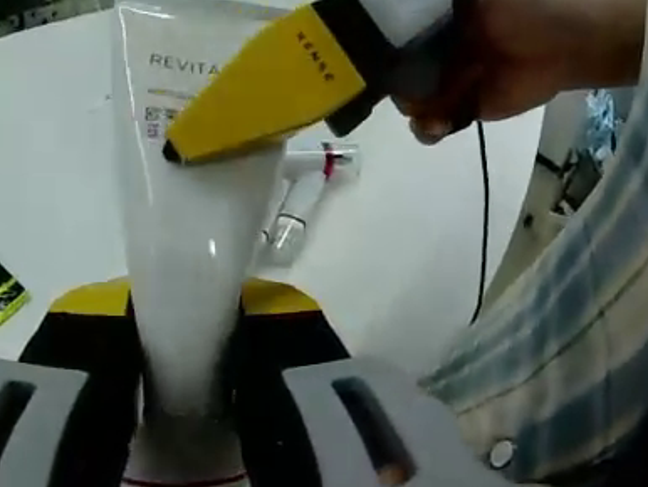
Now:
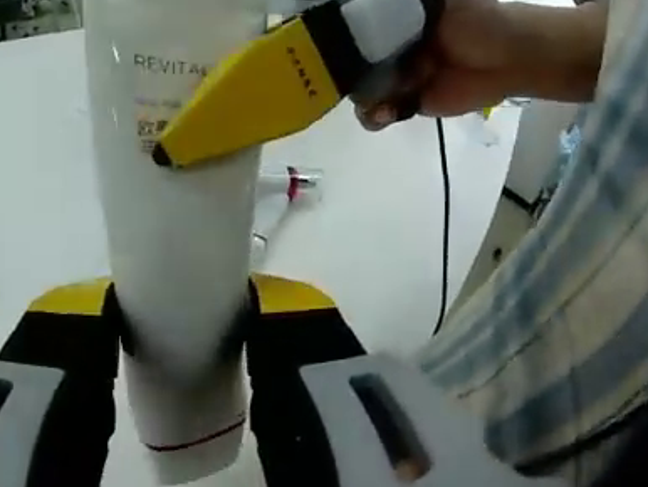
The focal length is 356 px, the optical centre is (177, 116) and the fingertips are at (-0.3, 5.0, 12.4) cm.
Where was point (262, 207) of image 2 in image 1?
[299, 187]
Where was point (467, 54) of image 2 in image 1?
[506, 41]
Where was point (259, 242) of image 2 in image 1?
[297, 225]
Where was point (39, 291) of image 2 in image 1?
[61, 291]
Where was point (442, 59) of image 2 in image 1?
[486, 53]
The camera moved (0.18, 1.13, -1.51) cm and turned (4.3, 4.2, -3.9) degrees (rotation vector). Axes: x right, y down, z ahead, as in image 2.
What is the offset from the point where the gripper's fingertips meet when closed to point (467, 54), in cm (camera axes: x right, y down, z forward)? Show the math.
Same point in image 1: (506, 41)
Lens distortion: too large to triangulate
Depth by eye ≈ 13.1 cm
Right of the camera ≈ 14.4 cm
Down from the camera ≈ -3.1 cm
Offset = (right, down, depth) - fingertips = (14.4, -3.1, 13.1) - (-0.3, 5.0, 12.4) = (14.7, -8.1, 0.7) cm
Would the fingertips close on that exact spot? no
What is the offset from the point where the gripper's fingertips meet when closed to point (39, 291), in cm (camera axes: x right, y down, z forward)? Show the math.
Same point in image 1: (61, 291)
Lens distortion: too large to triangulate
Depth by eye ≈ 28.5 cm
Right of the camera ≈ -12.9 cm
Down from the camera ≈ 16.3 cm
Offset = (right, down, depth) - fingertips = (-12.9, 16.3, 28.5) - (-0.3, 5.0, 12.4) = (-12.6, 11.3, 16.1) cm
Would the fingertips close on that exact spot? no
